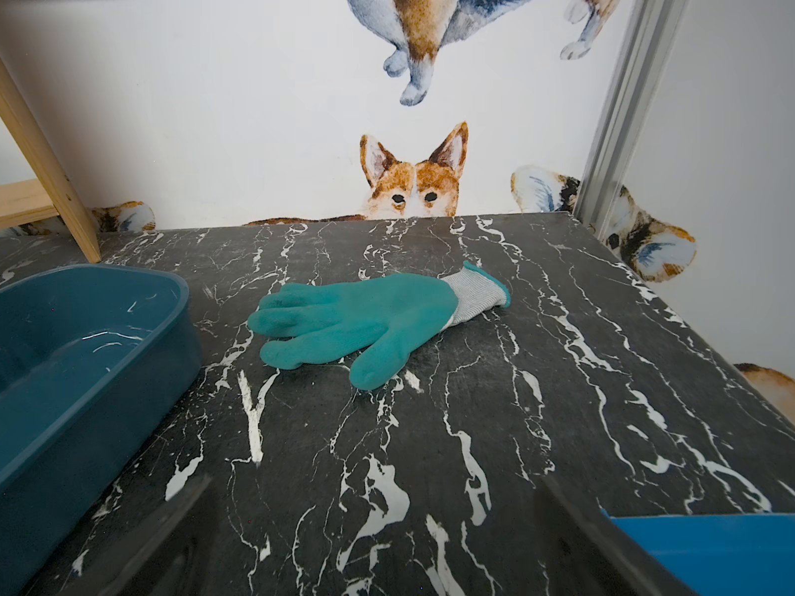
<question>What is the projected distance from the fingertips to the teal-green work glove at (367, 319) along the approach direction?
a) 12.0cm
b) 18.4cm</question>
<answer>b) 18.4cm</answer>
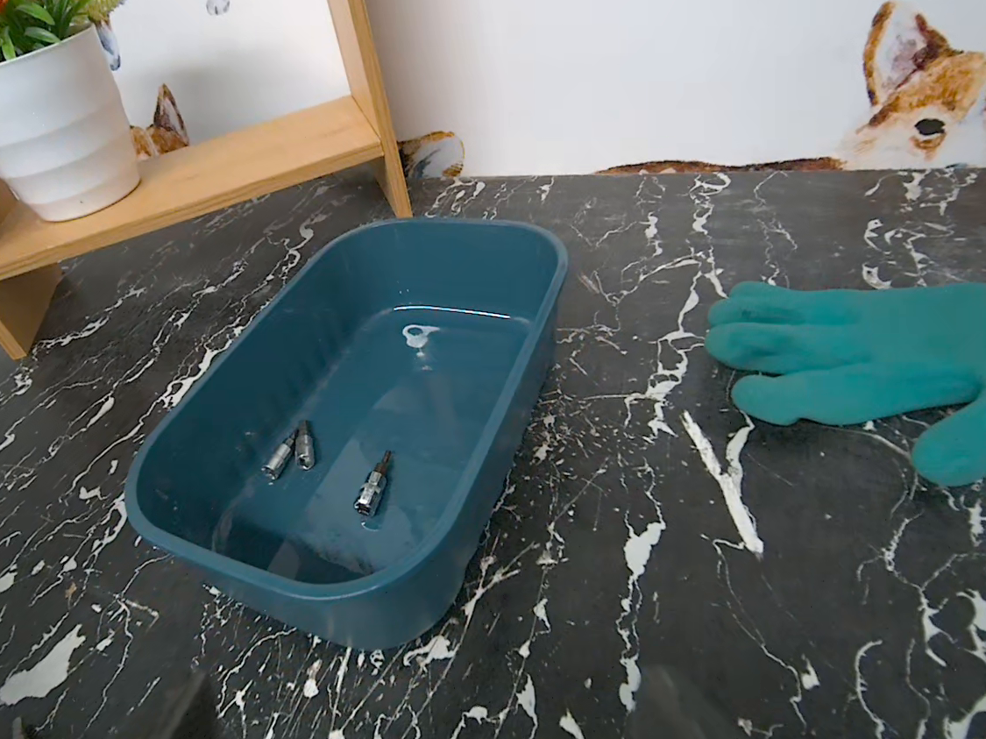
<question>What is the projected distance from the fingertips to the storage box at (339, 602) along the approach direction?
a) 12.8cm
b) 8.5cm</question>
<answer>b) 8.5cm</answer>
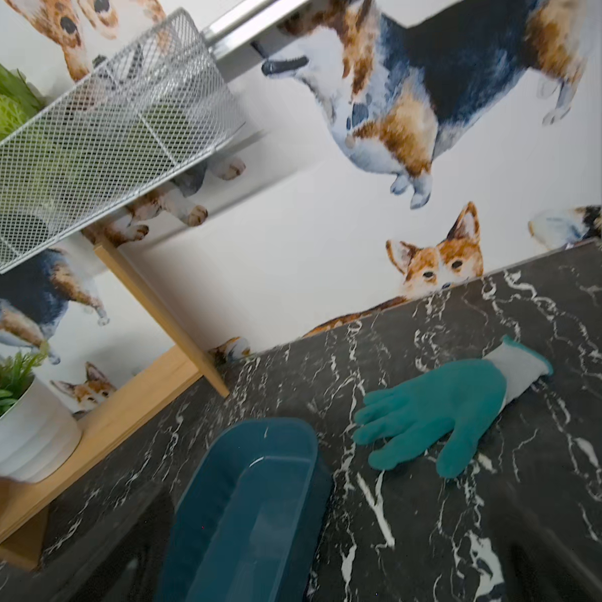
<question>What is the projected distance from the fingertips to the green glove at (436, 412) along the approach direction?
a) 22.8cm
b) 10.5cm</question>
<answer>a) 22.8cm</answer>
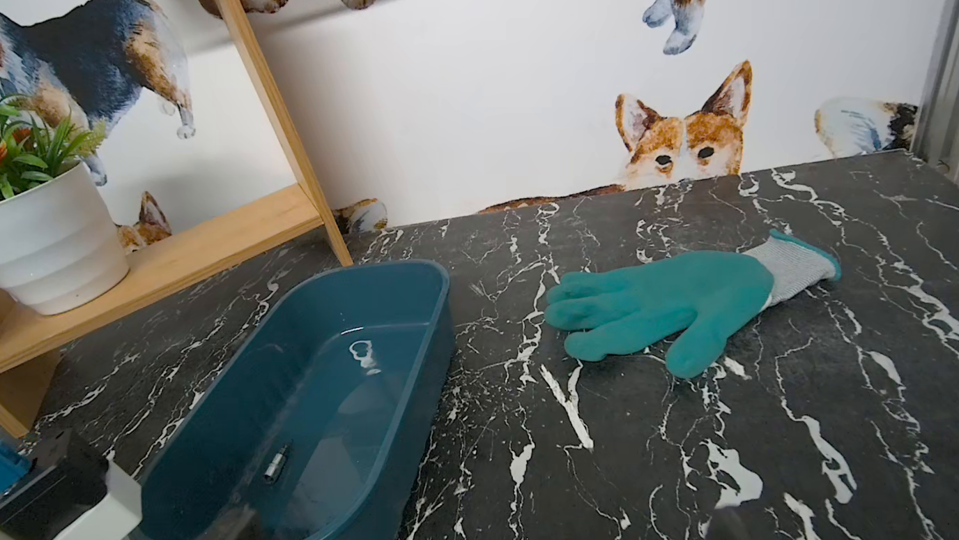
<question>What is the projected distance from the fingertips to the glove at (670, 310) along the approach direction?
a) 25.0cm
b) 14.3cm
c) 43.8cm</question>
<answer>a) 25.0cm</answer>
